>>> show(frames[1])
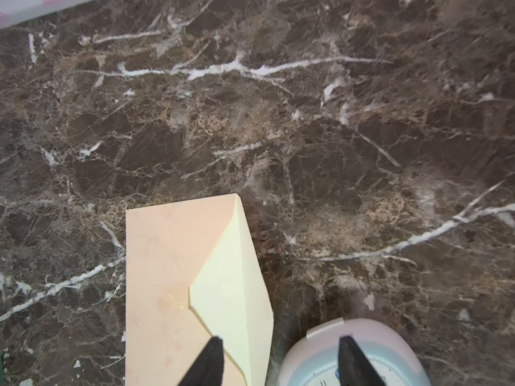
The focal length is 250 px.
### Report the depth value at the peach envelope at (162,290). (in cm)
~23.7 cm

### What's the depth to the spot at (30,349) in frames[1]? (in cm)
~26.3 cm

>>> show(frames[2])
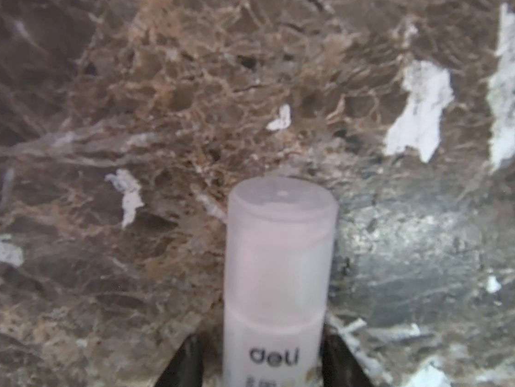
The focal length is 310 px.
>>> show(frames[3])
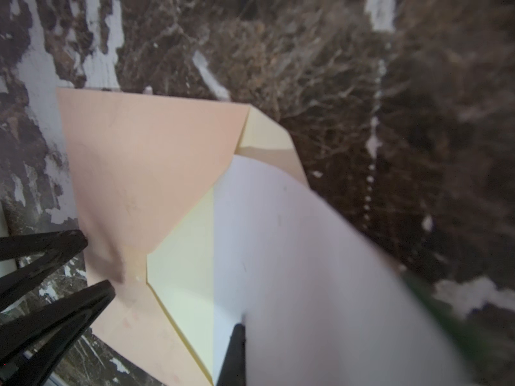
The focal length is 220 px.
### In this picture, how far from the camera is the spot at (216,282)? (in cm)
~9.7 cm

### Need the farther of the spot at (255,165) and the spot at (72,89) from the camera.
the spot at (72,89)

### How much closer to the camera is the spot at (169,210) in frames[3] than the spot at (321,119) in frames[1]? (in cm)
12.4 cm

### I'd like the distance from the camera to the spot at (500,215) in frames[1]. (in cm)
~17.8 cm

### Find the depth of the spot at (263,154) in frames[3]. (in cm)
~7.6 cm

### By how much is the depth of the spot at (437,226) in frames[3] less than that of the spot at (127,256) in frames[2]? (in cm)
2.5 cm

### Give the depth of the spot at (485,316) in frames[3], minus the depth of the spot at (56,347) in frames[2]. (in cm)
-3.4 cm

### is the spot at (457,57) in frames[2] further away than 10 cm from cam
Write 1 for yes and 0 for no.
0

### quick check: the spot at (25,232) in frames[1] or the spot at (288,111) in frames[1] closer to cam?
the spot at (288,111) in frames[1]

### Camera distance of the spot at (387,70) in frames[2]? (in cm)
~7.5 cm

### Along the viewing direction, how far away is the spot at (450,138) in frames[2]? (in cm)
~8.0 cm

